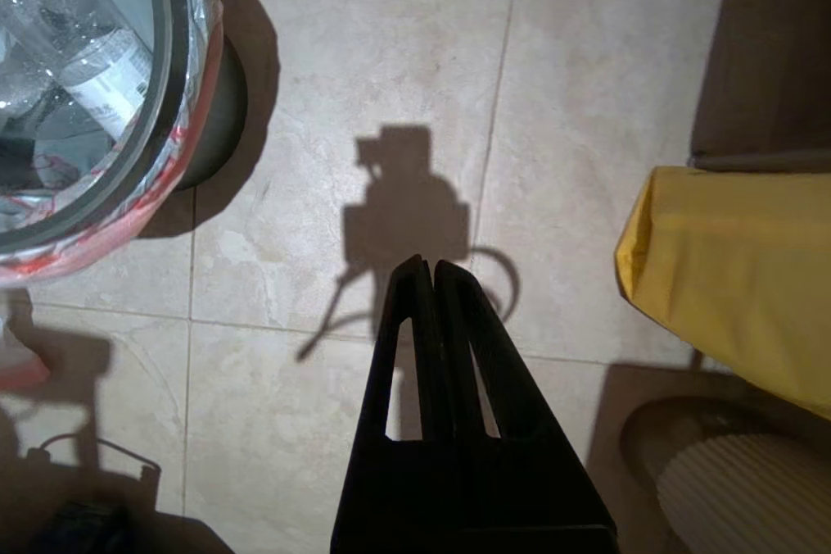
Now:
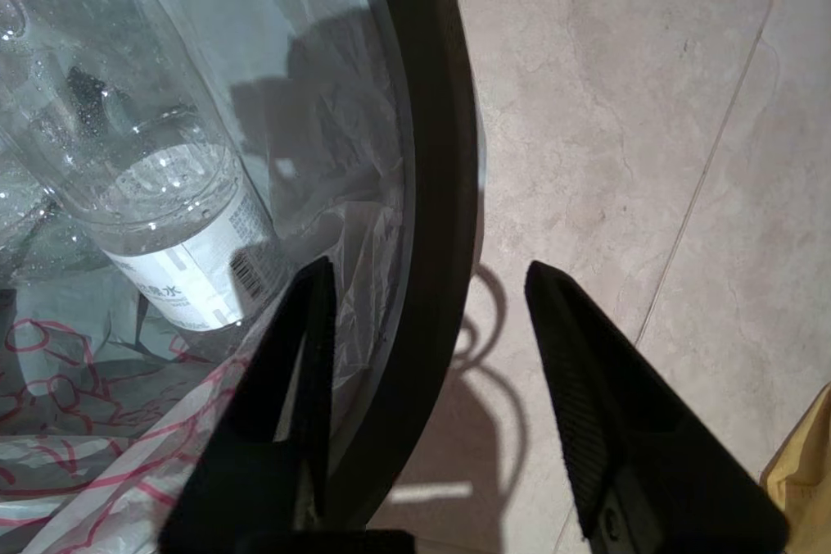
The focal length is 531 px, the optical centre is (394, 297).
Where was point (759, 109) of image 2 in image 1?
out of view
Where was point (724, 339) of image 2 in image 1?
[556, 148]
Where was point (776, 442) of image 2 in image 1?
[619, 225]
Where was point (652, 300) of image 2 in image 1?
[491, 125]
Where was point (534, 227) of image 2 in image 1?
[387, 84]
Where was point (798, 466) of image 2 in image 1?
[637, 240]
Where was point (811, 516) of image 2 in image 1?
[646, 275]
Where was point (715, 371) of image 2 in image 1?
[555, 174]
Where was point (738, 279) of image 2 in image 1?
[555, 98]
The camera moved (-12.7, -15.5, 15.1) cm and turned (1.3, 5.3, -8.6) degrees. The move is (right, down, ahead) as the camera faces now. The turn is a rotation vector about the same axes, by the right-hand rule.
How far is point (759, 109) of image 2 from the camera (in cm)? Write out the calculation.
In image 1: out of view, so can't triangulate
Depth by eye ≈ 38.3 cm
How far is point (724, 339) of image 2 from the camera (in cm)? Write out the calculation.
In image 1: (556, 148)
Lens distortion: small
Corrected for the turn = (556, 148) rotated by (-1.3, -5.3, 8.6) degrees = (522, 186)
Shift in x = 522 − 724 = -202 px
Pixels from centre = 522 − 394 = 128 px
Depth = (focal length × move right − pixels from centre × move ahead) ÷ shift = (531 × (-12.7) − 128 × 15.1) ÷ (-202) = (-6743.7 − 1932.8) ÷ (-202) = -8676.5 ÷ (-202) = 43.0 cm
